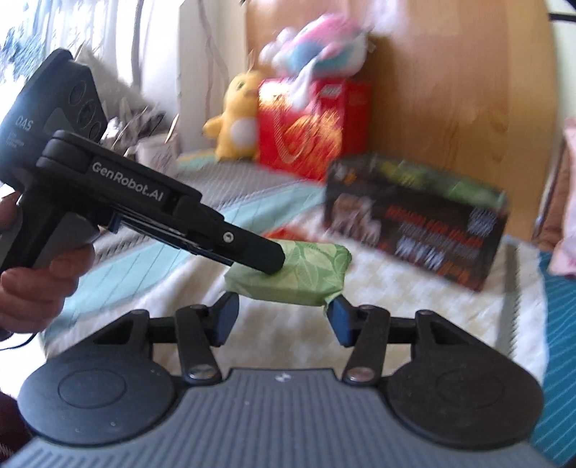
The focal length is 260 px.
How far is the point seen at <158, 155> away from the yellow plush toy seen at <238, 115>? In millimeters, please. Roughly is fine.
200 mm
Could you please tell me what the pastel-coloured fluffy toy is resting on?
A shiny red box or bag
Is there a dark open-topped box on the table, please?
Yes, there is.
Can you tell me which is farther away, the yellow plush toy seen at <238, 115> or the point seen at <158, 155>?
the yellow plush toy
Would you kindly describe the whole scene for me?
A black gripper is holding a crinkly pale green packet above a table, with a hand visible at the left edge. Behind it are a dark open box, a flat reddish item, a yellow plush toy and a shiny red box or bag with a pastel fluffy toy on top. A wooden panel stands in the background.
How far does the camera sit from the spot at <503, 307>? In millimeters, please. Roughly is fine.
179 mm
